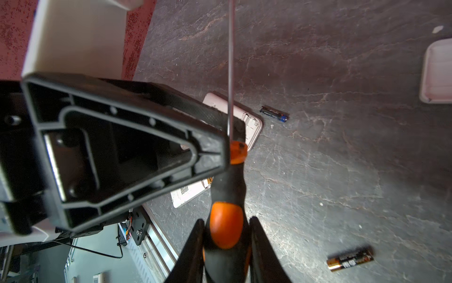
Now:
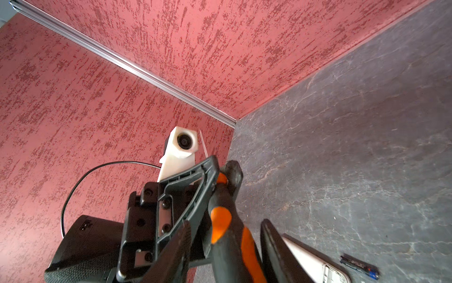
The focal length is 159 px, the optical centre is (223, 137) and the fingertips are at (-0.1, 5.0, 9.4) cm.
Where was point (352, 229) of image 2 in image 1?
[280, 84]
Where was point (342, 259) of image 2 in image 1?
[262, 109]
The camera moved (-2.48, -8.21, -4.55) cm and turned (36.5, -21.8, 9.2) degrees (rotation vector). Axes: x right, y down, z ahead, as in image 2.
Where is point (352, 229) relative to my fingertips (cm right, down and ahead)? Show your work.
In image 1: (280, 84)
Lens distortion: small, but non-square pixels can throw off triangulation
Depth by eye ≈ 24.5 cm
Right of the camera ≈ 19.9 cm
Down from the camera ≈ 13.2 cm
From the fingertips = (right, down, depth) - fingertips = (19.9, 13.2, 24.5) - (-0.1, 5.0, 9.4) = (20.0, 8.2, 15.1) cm
Between the fingers? no
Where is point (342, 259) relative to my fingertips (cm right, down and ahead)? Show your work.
In image 1: (262, 109)
Lens distortion: small, but non-square pixels can throw off triangulation
Depth by eye ≈ 23.3 cm
Right of the camera ≈ 17.5 cm
Down from the camera ≈ 16.8 cm
From the fingertips = (right, down, depth) - fingertips = (17.5, 16.8, 23.3) - (-0.1, 5.0, 9.4) = (17.6, 11.8, 13.9) cm
Between the fingers? no
